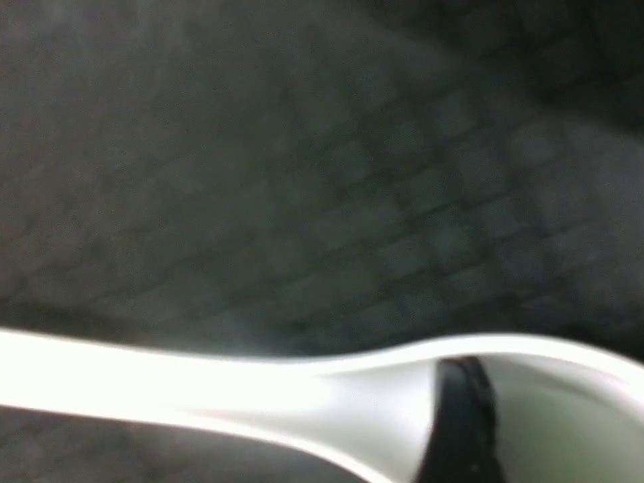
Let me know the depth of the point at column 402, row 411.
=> approx. 4.9 inches
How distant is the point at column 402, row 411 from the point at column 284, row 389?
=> approx. 1.0 inches
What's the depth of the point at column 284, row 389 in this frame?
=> approx. 5.1 inches
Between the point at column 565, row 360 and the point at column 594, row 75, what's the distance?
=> approx. 2.0 inches
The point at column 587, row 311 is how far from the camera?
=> approx. 4.4 inches
